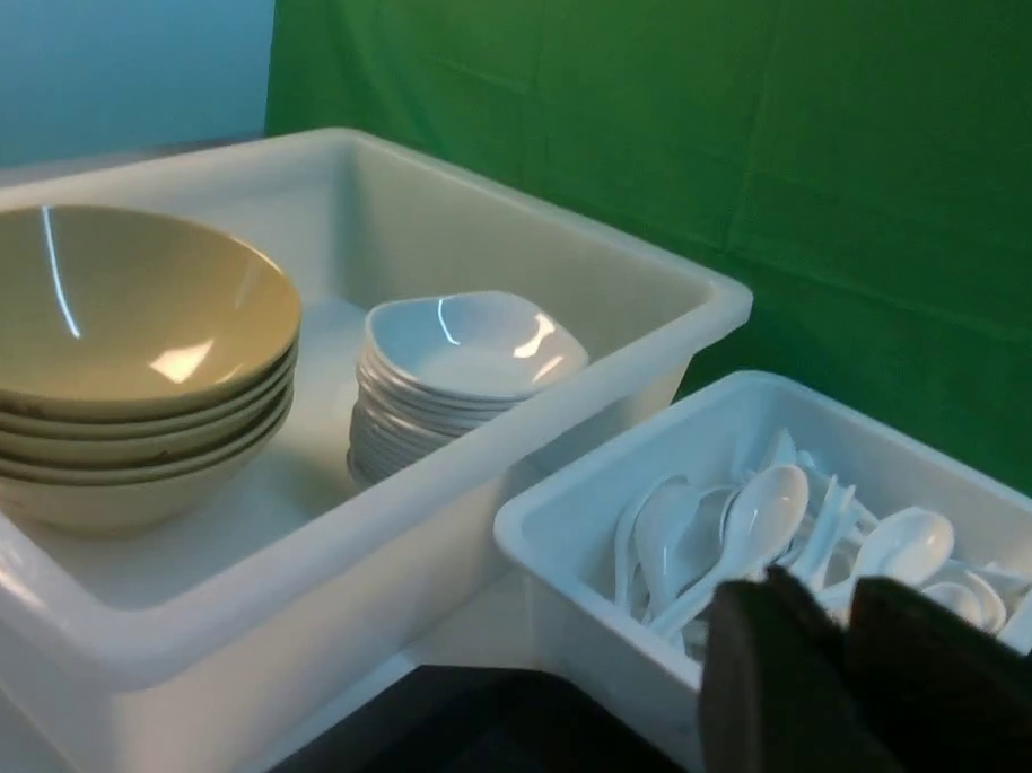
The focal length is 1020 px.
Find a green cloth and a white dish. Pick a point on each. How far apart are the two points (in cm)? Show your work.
Green cloth: at (840, 122), depth ≈ 64.3 cm
White dish: at (474, 345), depth ≈ 63.5 cm
Difference in the image plane ≈ 26.8 cm
Depth difference = 64.3 − 63.5 = 0.8 cm
Total distance = √(difference in the image plane² + depth difference²) = √(26.8² + 0.8²) = 26.8 cm
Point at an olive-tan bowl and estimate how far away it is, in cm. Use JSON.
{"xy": [93, 314], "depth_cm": 66.0}
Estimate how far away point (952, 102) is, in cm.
59.7
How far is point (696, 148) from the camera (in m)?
0.71
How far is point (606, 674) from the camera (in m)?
0.51
